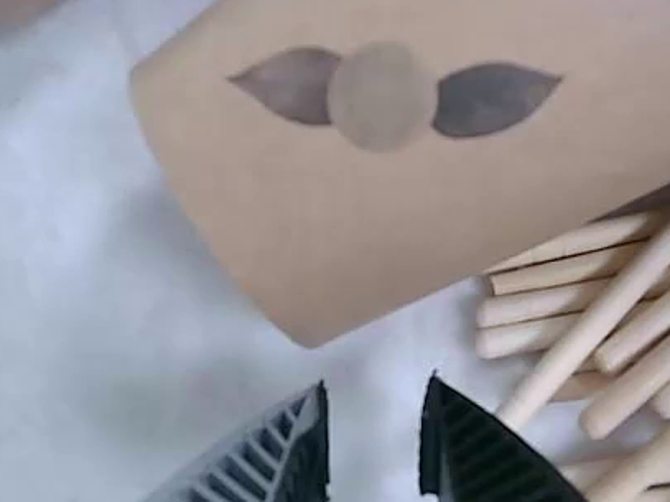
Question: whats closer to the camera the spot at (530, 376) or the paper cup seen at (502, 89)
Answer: The paper cup seen at (502, 89).

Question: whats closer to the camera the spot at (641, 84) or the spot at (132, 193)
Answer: The spot at (641, 84).

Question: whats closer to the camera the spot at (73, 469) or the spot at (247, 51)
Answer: The spot at (247, 51).

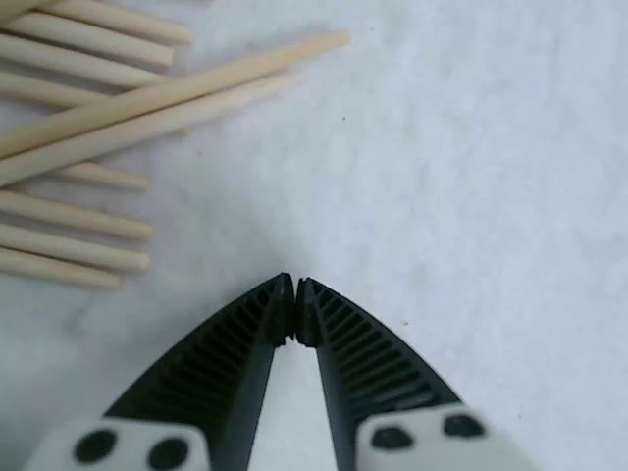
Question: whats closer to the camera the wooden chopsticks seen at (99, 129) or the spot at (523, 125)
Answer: The wooden chopsticks seen at (99, 129).

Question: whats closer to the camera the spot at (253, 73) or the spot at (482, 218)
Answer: The spot at (253, 73).

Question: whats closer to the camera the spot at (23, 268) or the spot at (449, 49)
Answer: The spot at (23, 268).

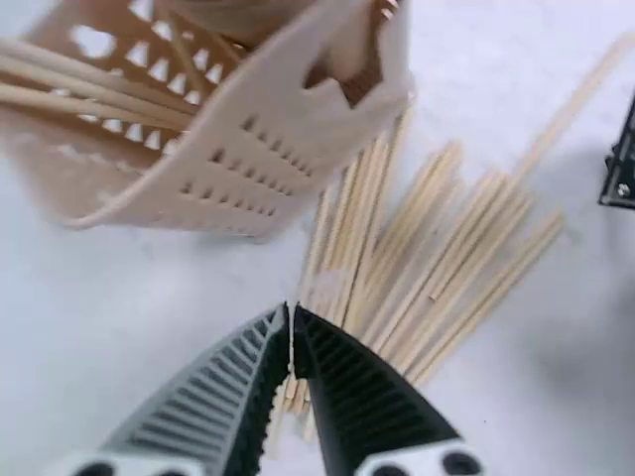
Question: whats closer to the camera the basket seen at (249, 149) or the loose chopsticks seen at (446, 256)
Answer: The basket.

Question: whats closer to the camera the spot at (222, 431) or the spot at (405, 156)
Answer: The spot at (222, 431).

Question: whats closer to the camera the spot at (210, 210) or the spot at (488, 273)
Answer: The spot at (210, 210).

